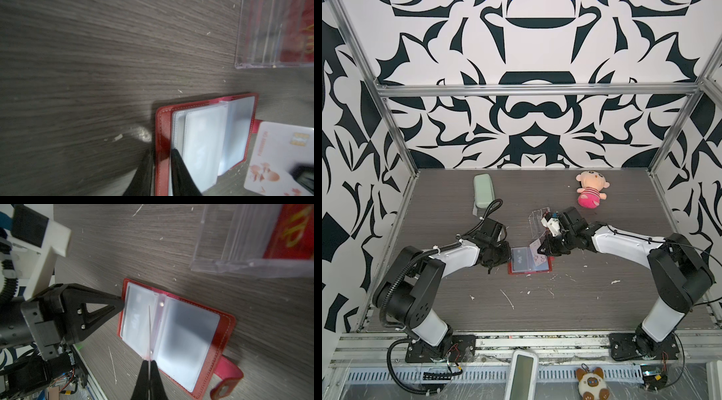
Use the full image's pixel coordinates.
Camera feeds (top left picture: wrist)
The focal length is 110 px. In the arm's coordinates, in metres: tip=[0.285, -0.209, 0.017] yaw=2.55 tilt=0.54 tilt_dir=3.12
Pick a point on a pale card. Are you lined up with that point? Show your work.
Pale card: pixel (278, 153)
Going straight down, the gripper lands at: (158, 158)
Error right in the picture ≈ 0.115 m
Error up in the picture ≈ -0.008 m, after correcting for the viewing angle (in raw pixels, the point is above the landing spot)
Picture right, in the arm's axes = (cos(yaw), sin(yaw)) = (cos(2.55), sin(2.55)) = (-0.830, 0.558)
Picture up, in the arm's axes = (-sin(yaw), cos(yaw)) = (-0.558, -0.830)
Move = error right × picture right + error up × picture up = 0.115 × (-0.830, 0.558) + (-0.008) × (-0.558, -0.830) = (-0.091, 0.071) m
Goal = tip + move = (0.285, -0.209) + (-0.091, 0.071) = (0.194, -0.138) m
Distance to move = √((-0.091)² + 0.071²) = 0.115 m
Lined up (within 0.02 m)? 0.115 ≥ 0.02, so no
